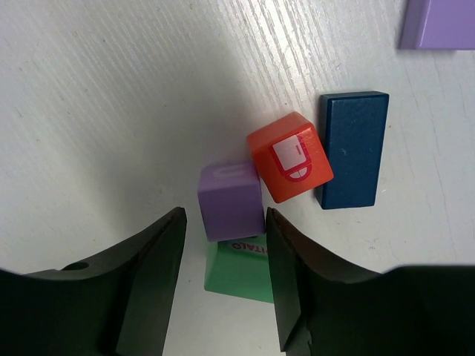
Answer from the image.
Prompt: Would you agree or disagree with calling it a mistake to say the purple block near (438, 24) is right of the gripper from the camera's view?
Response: Disagree

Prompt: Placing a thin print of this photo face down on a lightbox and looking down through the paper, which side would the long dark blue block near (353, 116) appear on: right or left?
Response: Left

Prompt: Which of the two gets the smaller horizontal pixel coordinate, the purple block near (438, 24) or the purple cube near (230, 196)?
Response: The purple cube

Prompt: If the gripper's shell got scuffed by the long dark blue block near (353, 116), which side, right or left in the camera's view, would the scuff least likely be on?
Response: Left

